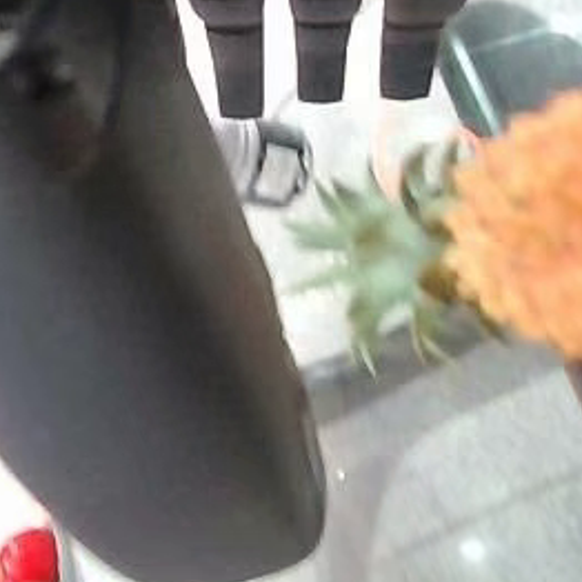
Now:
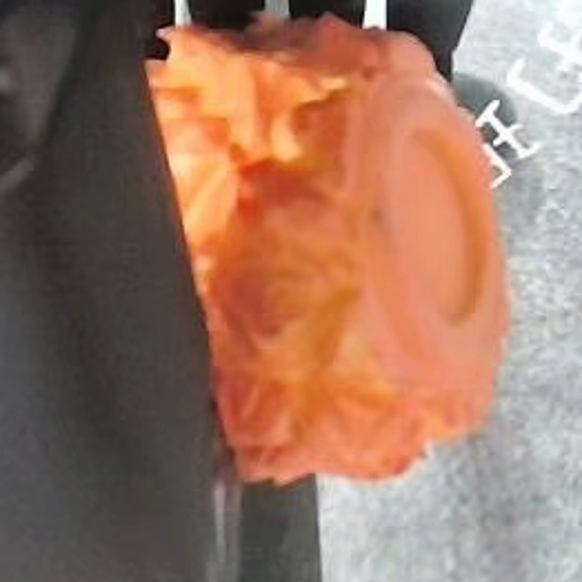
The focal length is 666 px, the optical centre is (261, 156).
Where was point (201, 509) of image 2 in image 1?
on the gripper
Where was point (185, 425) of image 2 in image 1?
on the gripper
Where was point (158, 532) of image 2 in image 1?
on the gripper
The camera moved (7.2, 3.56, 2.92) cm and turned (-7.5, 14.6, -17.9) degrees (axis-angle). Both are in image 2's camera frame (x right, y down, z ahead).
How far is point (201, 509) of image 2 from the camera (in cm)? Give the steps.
Match in image 1: it moves with the camera, so can't triangulate
Depth by eye ~ 7.1 cm
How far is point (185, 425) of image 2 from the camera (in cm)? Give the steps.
Match in image 1: it moves with the camera, so can't triangulate
Depth by eye ~ 6.7 cm
